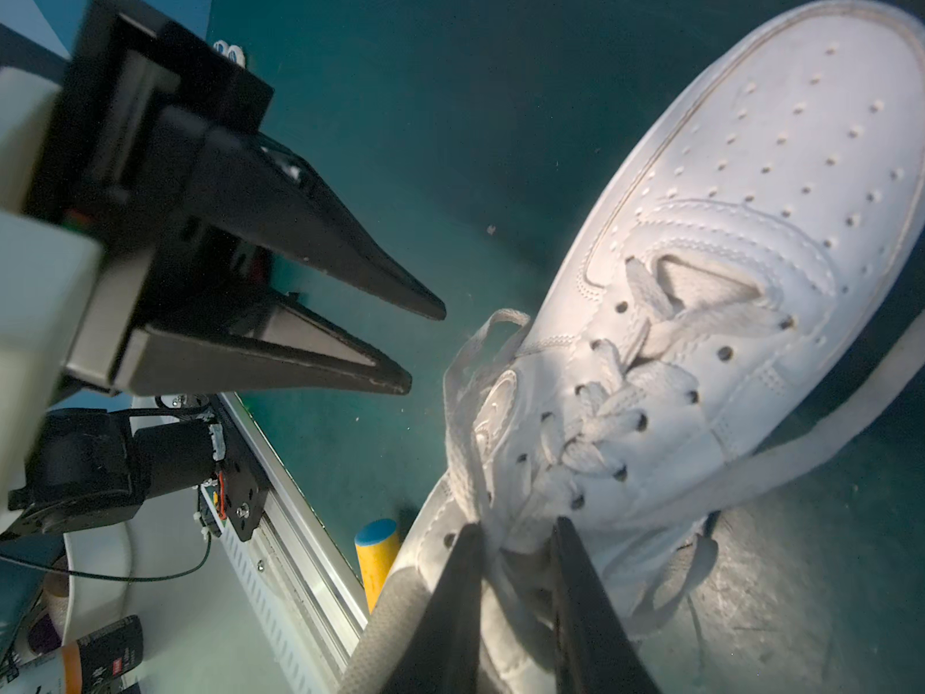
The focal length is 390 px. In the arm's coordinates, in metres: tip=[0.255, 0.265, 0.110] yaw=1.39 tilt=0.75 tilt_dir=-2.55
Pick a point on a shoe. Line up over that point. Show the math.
Shoe: at (733, 240)
Spot straight below the gripper: (506, 539)
Gap right in the image ~ 0.049 m
Gap up in the image ~ 0.068 m
Image right, in the arm's axes = (cos(yaw), sin(yaw)) = (cos(1.39), sin(1.39)) = (0.180, 0.984)
Image up, in the arm's axes = (-sin(yaw), cos(yaw)) = (-0.984, 0.180)
Move = gap right * image right + gap up * image up = 0.049 * (0.180, 0.984) + 0.068 * (-0.984, 0.180) = (-0.058, 0.060) m
New position = tip + move = (0.255, 0.265) + (-0.058, 0.060) = (0.197, 0.325) m
Length of the move = sqrt((-0.058)**2 + 0.060**2) = 0.083 m
Lined up before the move (within 0.02 m)? 0.083 >= 0.02, so no
